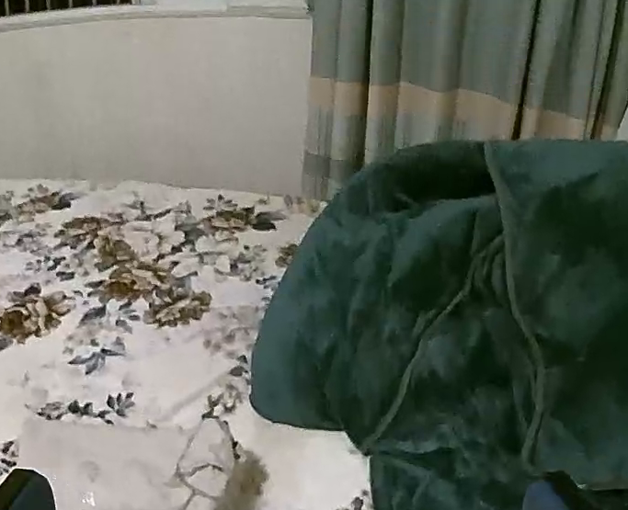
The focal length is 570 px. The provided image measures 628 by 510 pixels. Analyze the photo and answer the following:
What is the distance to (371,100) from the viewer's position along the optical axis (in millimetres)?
1425

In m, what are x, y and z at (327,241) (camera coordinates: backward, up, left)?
(-0.978, 0.024, -0.024)

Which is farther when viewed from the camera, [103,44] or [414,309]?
[103,44]

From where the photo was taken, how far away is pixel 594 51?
1247 mm

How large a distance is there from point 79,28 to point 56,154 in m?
0.45

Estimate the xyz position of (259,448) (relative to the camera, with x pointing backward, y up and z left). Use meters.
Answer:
(-0.781, -0.278, 0.076)

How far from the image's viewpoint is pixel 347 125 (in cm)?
145.1

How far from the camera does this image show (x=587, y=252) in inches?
30.94

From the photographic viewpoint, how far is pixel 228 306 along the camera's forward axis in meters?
1.04

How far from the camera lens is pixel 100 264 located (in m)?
1.14

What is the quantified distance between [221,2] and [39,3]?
728 mm

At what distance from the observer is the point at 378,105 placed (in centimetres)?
143.5

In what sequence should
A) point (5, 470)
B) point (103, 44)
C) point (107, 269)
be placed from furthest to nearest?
point (103, 44) → point (107, 269) → point (5, 470)

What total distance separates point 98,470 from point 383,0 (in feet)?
3.93

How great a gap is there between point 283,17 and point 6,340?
107.8cm

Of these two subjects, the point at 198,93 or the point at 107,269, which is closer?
the point at 107,269

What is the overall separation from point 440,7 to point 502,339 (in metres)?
0.89

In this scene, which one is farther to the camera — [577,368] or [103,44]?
[103,44]

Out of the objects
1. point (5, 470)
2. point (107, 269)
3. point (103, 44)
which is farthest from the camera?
point (103, 44)

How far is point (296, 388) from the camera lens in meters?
0.83

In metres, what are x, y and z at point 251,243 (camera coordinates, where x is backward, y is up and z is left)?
(-1.226, 0.024, 0.135)

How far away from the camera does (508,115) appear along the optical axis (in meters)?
1.40

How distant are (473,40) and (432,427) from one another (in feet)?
3.36
